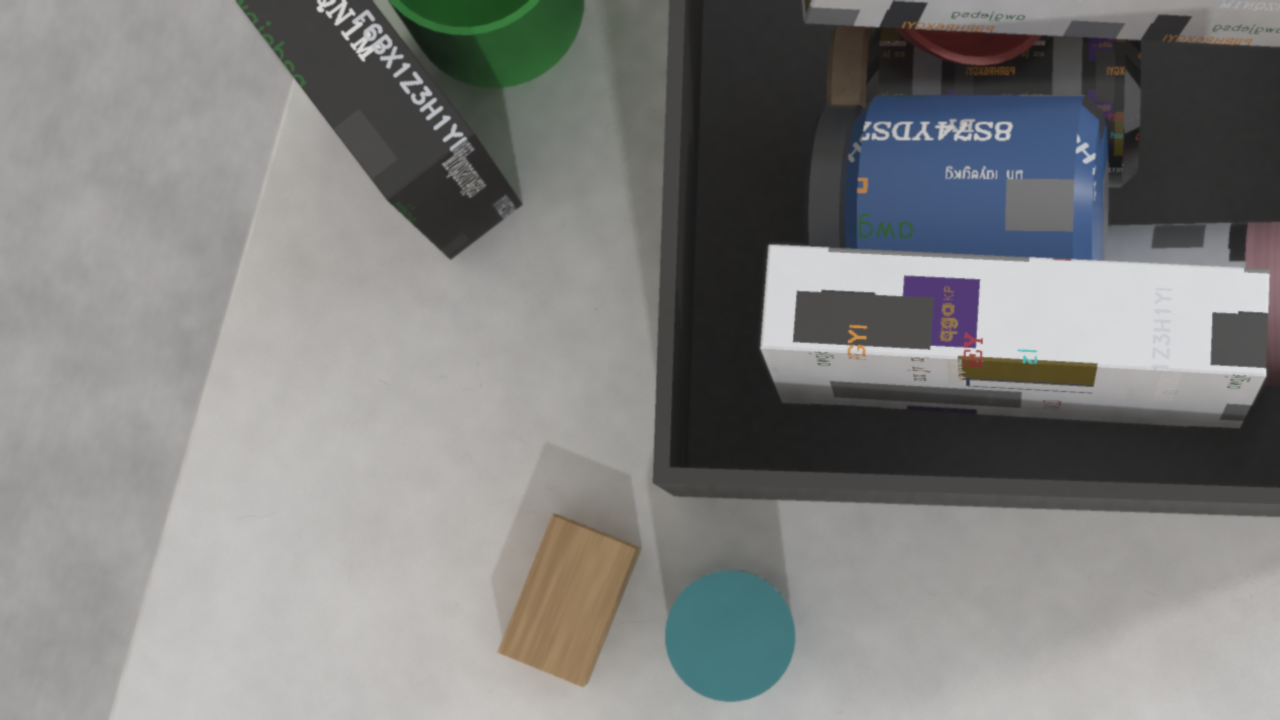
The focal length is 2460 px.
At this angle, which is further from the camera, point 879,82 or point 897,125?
point 879,82

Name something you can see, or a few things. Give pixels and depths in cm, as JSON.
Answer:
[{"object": "box", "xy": [1016, 335], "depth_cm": 79.2}]

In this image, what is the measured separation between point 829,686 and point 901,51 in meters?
0.273

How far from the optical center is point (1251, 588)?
1030mm

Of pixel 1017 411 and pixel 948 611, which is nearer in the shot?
pixel 1017 411

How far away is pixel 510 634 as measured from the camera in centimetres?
101.1

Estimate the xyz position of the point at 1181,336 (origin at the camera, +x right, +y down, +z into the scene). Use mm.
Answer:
(172, -7, 785)

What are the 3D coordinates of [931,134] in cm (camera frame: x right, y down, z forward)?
(10.3, -8.0, 87.2)

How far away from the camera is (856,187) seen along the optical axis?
2.858 feet

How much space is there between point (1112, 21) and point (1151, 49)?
0.169m

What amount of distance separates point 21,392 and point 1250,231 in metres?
1.223

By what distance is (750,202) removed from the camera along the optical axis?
1.049 metres

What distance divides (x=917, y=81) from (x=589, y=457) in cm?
22.4

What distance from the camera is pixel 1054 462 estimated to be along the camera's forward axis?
103.5 centimetres

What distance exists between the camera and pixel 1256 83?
1.043 metres

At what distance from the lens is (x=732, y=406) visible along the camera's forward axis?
1043mm

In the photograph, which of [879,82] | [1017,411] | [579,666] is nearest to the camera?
[1017,411]

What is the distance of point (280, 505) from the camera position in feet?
3.450
